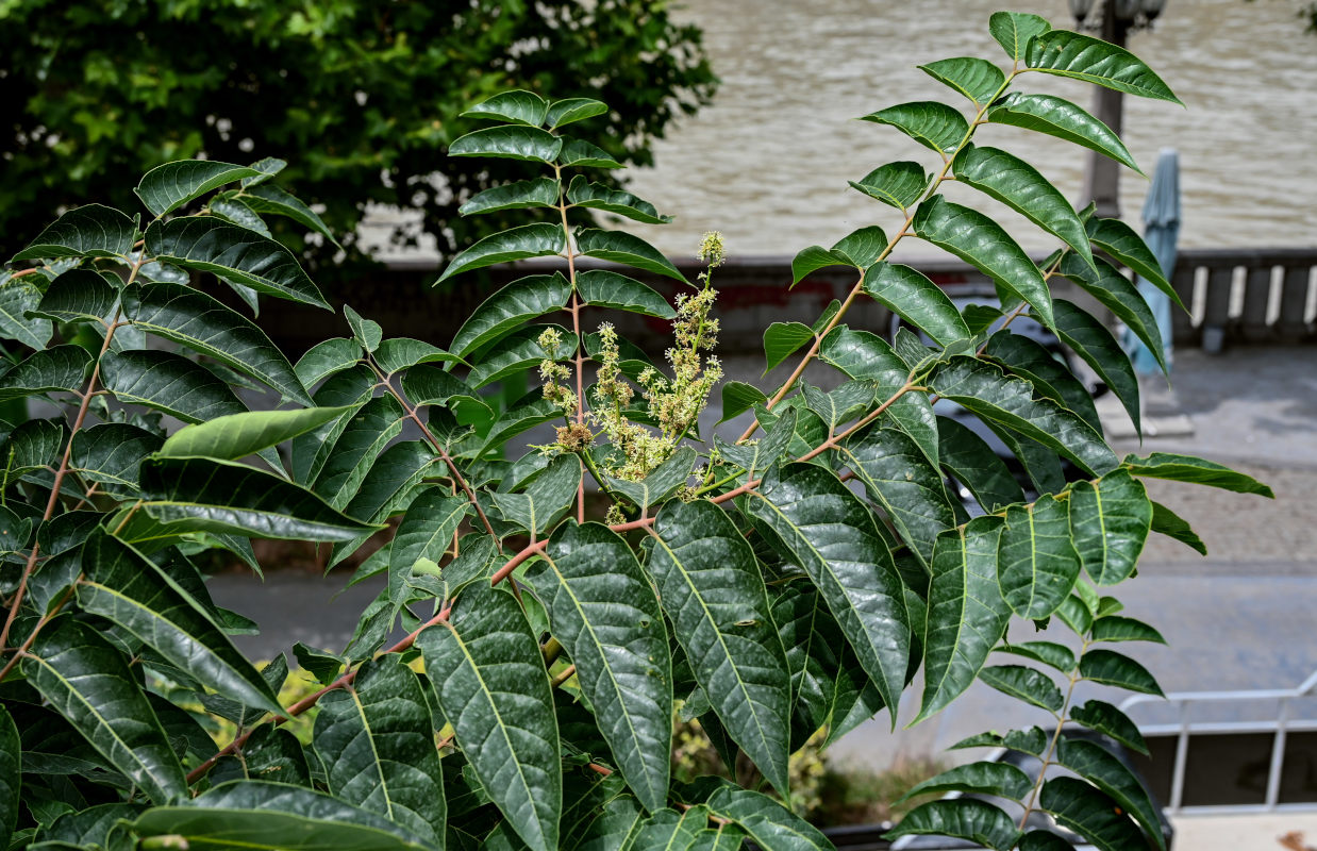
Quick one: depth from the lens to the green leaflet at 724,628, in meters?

0.644 m

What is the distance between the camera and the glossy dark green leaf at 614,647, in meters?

0.629 m

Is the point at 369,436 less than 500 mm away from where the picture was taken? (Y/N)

N

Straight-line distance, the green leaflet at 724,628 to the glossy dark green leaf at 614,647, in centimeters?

4.5 cm

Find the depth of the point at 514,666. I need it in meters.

0.626 m

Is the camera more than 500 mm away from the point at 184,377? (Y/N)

Y

